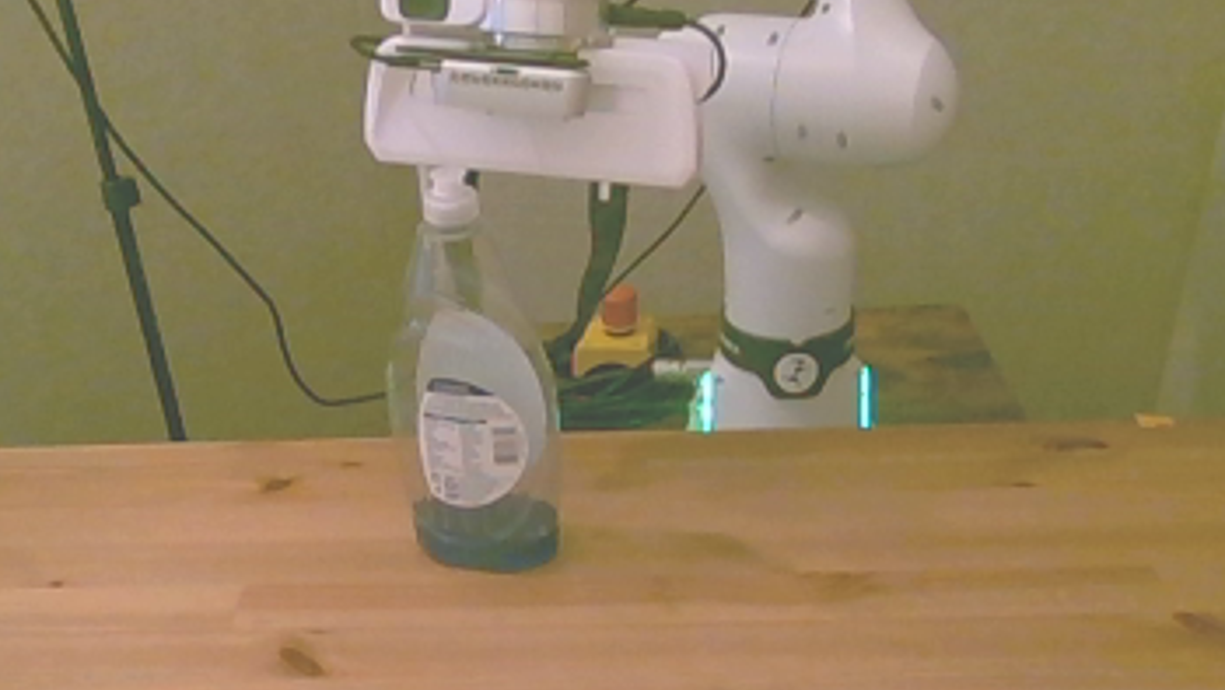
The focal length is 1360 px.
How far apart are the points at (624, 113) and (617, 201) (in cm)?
5.2
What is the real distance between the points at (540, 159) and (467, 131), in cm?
4.6
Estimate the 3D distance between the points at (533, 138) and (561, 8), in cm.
7.8
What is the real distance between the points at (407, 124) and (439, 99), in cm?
2.5
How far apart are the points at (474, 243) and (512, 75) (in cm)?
10.8
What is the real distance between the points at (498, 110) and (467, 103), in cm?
1.9
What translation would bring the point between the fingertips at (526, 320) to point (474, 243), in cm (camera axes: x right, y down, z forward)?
-3.2, -4.6, -1.3
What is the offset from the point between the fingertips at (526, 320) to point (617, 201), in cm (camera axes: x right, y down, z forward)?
5.6, -6.1, -5.6
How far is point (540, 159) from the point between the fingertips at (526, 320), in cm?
10.6
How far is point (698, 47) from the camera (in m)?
0.765
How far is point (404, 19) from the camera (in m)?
0.765
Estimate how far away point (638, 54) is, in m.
0.760
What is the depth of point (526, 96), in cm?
78.5
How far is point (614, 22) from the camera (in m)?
0.769
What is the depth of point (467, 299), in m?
0.849
